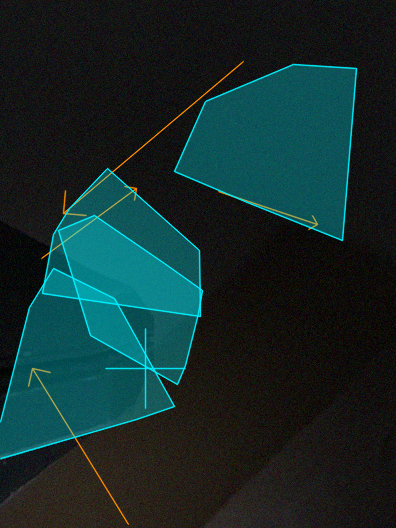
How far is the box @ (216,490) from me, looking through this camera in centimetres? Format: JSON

{"result_cm": 11.0}

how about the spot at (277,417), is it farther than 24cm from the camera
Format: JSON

{"result": false}

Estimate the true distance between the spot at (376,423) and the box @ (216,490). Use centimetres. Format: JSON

{"result_cm": 3.2}

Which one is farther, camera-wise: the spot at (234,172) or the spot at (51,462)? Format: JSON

{"result": "spot at (234,172)"}

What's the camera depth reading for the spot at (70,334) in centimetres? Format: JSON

{"result_cm": 6.7}

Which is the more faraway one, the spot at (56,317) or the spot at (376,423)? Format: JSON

{"result": "spot at (376,423)"}

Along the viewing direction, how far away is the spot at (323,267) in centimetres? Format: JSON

{"result_cm": 13.9}

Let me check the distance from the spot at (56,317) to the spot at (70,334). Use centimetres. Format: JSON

{"result_cm": 0.3}

